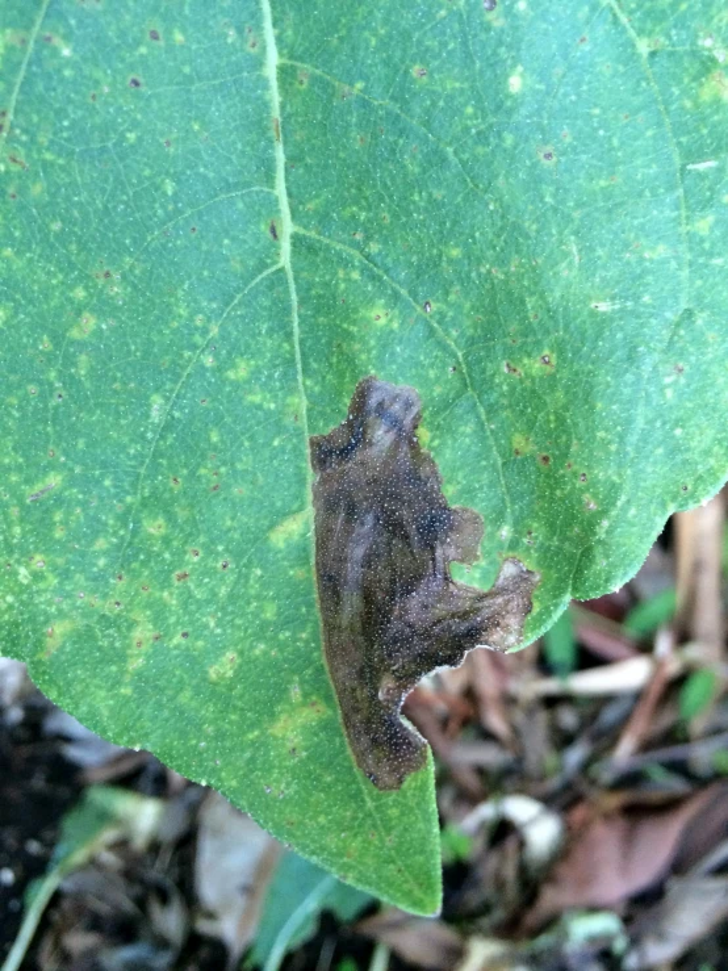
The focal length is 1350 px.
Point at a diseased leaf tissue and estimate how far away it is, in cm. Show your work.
Pixel: (394, 574)
Opposite edges: (383, 381), (398, 787)
Size in the image = √((398 − 383)² + (787 − 381)²) = 406 px
Real size ≈ 5.0 cm
Distance from the camera = focal length × real size / size in the image = 1350 × 5.0 / 406 = 16.6 cm
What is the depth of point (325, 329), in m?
0.163
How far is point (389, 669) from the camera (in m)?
0.167
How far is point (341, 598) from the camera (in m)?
0.165
